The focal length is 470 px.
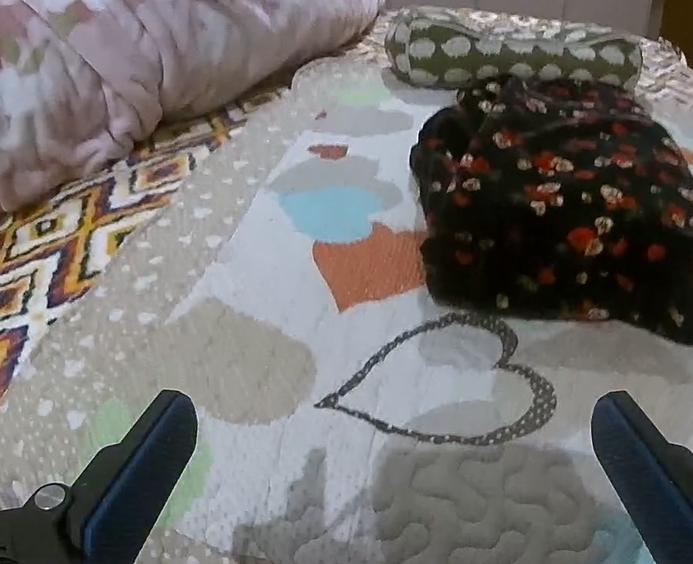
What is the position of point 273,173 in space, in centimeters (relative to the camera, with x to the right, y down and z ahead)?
(-7.4, -10.8, 45.8)

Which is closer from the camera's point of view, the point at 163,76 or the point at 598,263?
the point at 598,263

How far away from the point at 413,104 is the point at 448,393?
0.48 m

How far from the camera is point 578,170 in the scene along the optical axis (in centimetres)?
29.9

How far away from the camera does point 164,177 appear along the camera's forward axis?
47.8cm

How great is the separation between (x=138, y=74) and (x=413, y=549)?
1.766 feet

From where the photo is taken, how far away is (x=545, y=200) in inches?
10.63

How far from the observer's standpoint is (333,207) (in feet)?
1.34

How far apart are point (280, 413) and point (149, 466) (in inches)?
6.28

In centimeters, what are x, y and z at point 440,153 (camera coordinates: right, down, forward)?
(6.8, -9.4, 33.0)

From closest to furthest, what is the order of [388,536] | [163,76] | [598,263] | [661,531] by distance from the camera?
[661,531] < [388,536] < [598,263] < [163,76]

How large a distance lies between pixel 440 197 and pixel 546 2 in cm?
214.6

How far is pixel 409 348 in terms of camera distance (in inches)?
11.13

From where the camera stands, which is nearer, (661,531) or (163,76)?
(661,531)

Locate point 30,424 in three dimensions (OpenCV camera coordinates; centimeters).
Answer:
(-19.4, 8.7, 22.8)

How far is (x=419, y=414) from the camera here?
9.57 inches

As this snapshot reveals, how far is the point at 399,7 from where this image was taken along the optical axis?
198.8cm

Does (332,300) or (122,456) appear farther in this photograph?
(332,300)

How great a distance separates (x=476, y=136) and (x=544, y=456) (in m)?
0.23

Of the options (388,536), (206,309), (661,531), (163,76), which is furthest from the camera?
(163,76)

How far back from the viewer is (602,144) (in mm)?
321

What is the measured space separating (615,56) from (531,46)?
14.3 centimetres

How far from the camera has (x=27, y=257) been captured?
38.7 centimetres
